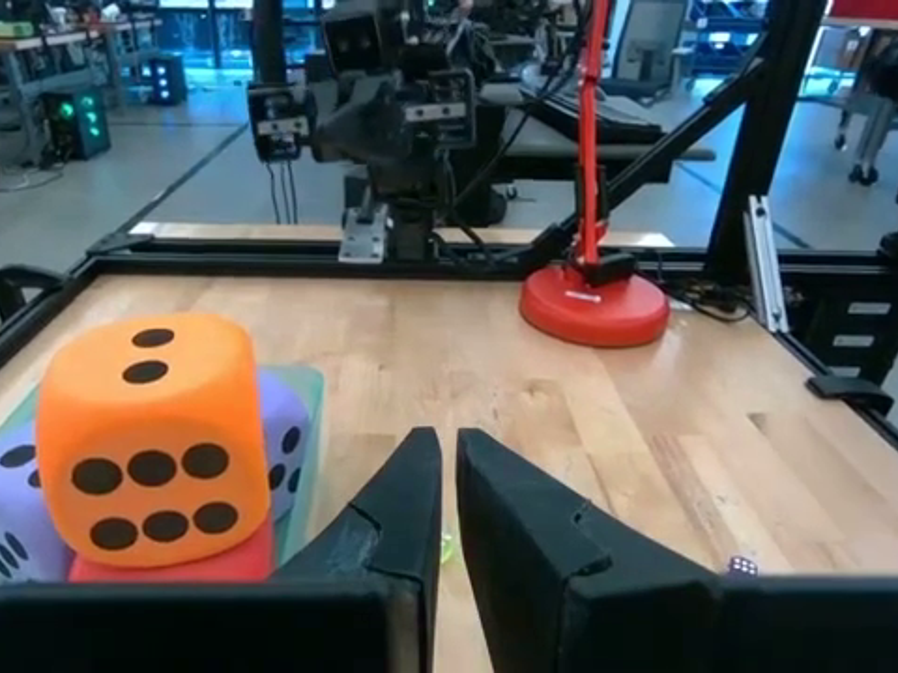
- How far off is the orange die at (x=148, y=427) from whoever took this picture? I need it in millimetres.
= 212
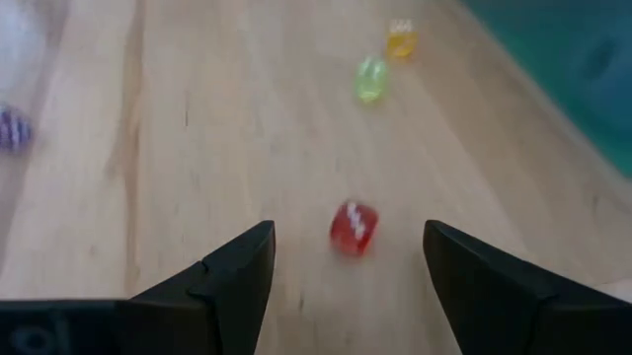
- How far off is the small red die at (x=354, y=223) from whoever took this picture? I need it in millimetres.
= 119
